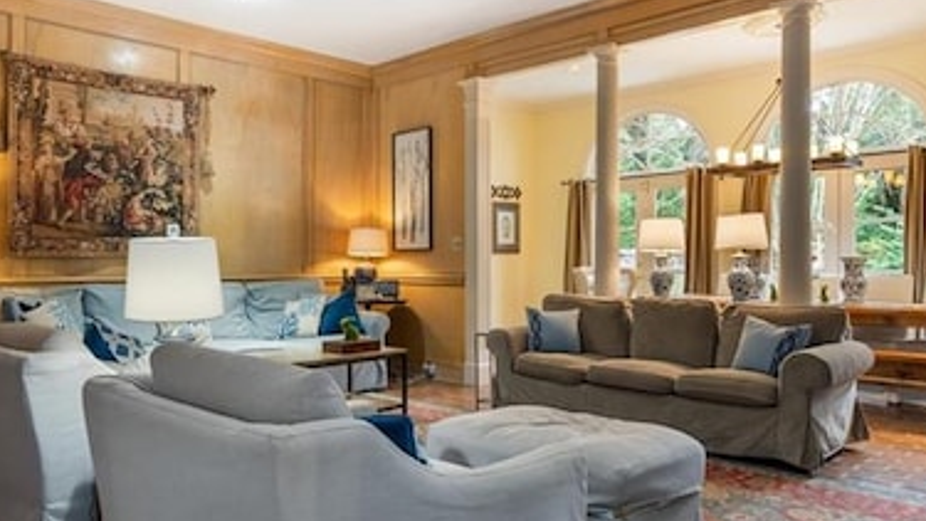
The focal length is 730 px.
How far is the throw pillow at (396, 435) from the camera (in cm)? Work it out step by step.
Opposite edges: (366, 416), (424, 462)
Real size ~ 17.0 cm
Size in the image = sqrt((424 - 366)**2 + (462 - 416)**2) = 74 px
Depth = focal length * real size / size in the image = 730 * 17.0 / 74 = 167.7 cm
